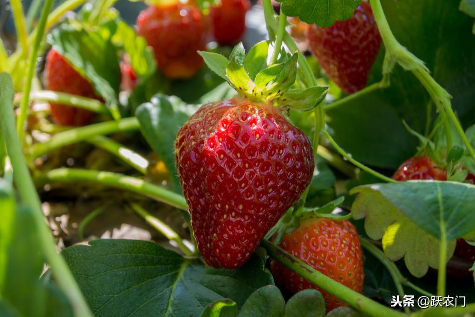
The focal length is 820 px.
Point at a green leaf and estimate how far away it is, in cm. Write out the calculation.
Location: (398, 230)
Edges: (352, 189), (437, 265)
Size in the image = √((437 − 352)² + (265 − 189)²) = 114 px
True size ≈ 2.9 cm
Distance from the camera = focal length × true size / size in the image = 820 × 2.9 / 114 = 20.9 cm
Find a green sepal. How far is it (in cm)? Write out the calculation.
Location: (304, 98)
Edges: (278, 102), (326, 93)
Size in the image = √((326 − 278)² + (102 − 93)²) = 49 px
True size ≈ 1.2 cm
Distance from the camera = focal length × true size / size in the image = 820 × 1.2 / 49 = 20.1 cm
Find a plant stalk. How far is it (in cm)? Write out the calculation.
Location: (83, 135)
Edges: (31, 149), (137, 120)
Size in the image = √((137 − 31)² + (149 − 120)²) = 110 px
True size ≈ 4.1 cm
Distance from the camera = focal length × true size / size in the image = 820 × 4.1 / 110 = 30.6 cm
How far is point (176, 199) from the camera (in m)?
0.253
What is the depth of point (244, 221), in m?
0.207
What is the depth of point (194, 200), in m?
0.213
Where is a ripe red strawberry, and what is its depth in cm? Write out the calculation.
Location: (239, 175)
Edges: (222, 267), (253, 103)
Size in the image = √((253 − 222)² + (267 − 103)²) = 167 px
True size ≈ 4.2 cm
Distance from the camera = focal length × true size / size in the image = 820 × 4.2 / 167 = 20.6 cm
